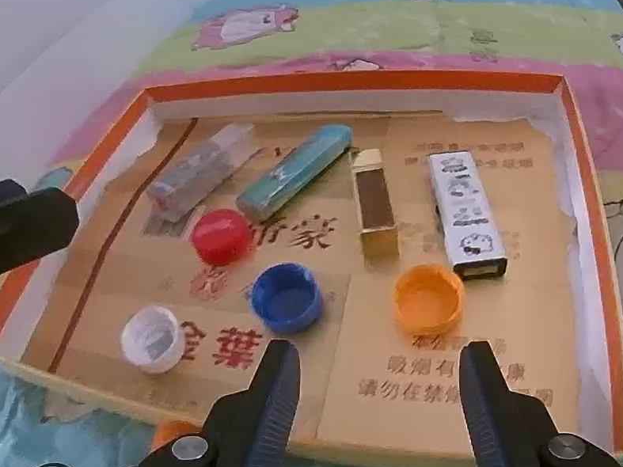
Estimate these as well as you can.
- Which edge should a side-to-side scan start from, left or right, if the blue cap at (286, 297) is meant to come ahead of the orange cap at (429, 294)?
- left
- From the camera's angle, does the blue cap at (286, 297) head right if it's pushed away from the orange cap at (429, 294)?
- no
